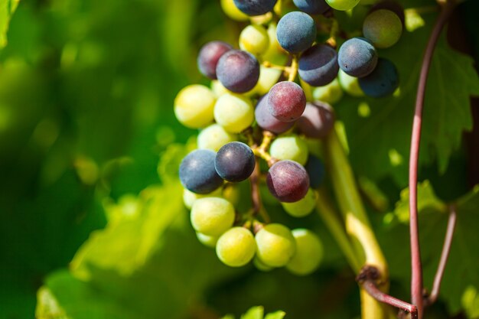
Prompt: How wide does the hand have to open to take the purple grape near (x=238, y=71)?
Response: 14 millimetres

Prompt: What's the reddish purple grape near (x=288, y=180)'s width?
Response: 13 millimetres

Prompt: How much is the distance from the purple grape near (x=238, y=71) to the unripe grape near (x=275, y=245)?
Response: 57 millimetres

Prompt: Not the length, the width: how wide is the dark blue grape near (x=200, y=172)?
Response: 14 millimetres

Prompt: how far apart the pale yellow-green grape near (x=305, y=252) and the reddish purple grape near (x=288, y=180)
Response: 44 millimetres

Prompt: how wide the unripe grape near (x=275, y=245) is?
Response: 14 millimetres

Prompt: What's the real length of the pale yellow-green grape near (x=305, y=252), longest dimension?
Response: 15 millimetres

